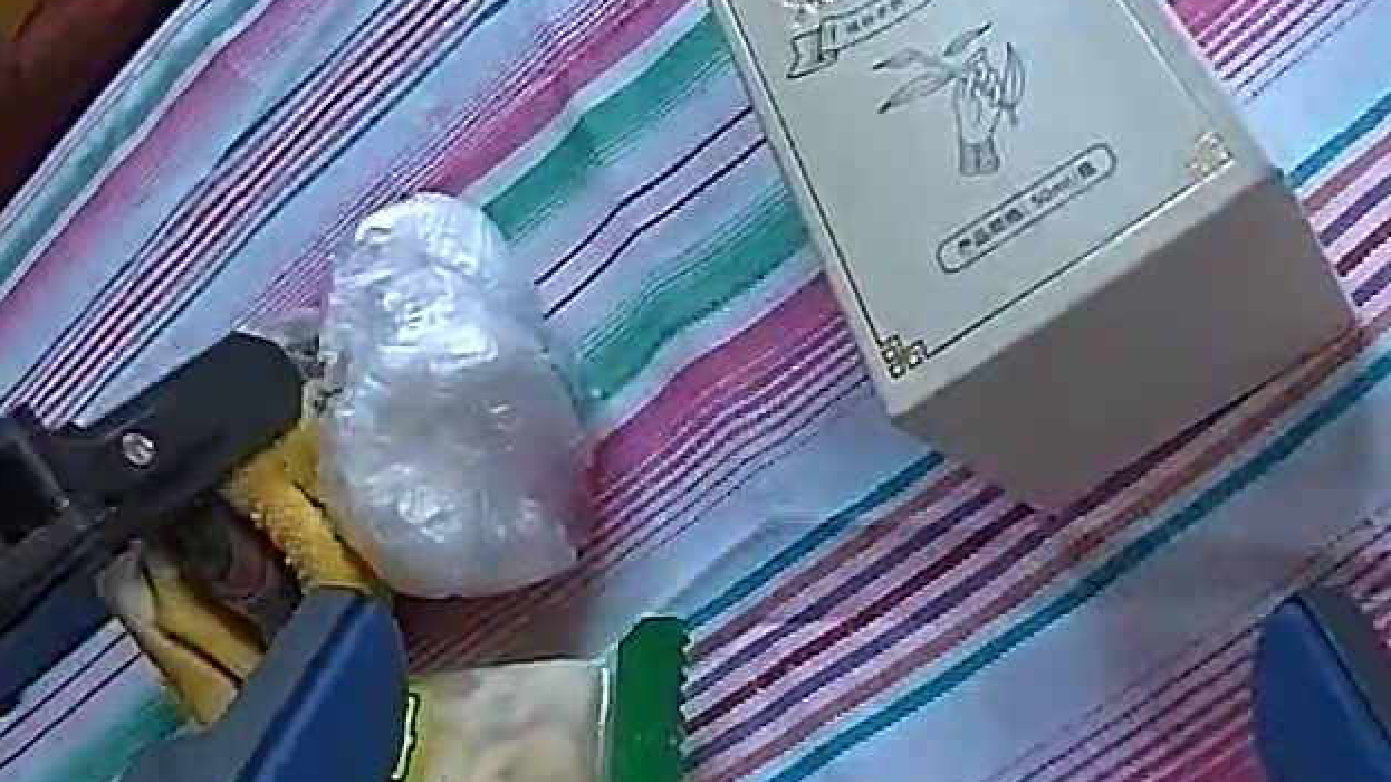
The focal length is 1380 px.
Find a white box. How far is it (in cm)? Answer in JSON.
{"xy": [1059, 244], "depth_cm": 15.4}
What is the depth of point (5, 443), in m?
0.161
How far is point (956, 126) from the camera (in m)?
0.167
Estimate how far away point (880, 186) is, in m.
0.170
